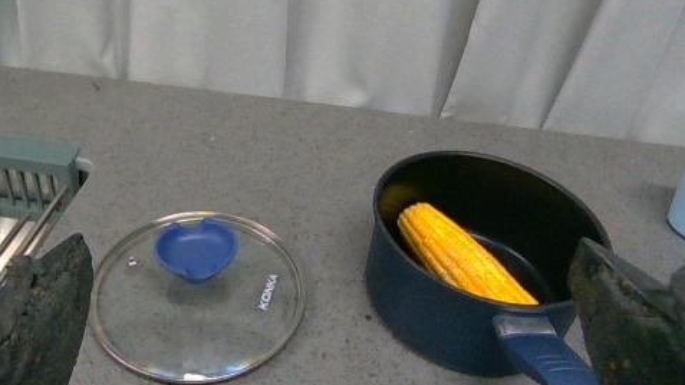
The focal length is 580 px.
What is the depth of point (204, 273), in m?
0.412
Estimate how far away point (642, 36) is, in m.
0.614
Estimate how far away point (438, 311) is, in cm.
38.0
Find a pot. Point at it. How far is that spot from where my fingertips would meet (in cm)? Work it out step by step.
Where the fingertips would meet: pixel (331, 255), depth ≈ 10.2 cm
Pot: pixel (519, 213), depth ≈ 48.5 cm
Forward = object depth - fingertip depth = 48.5 - 10.2 = 38.3 cm
Right of the fingertips ≈ 19.8 cm
Down from the fingertips ≈ 3.4 cm
Distance = √(forward² + right² + down²) = √(38.3² + 19.8² + 3.4²) = 43.2 cm
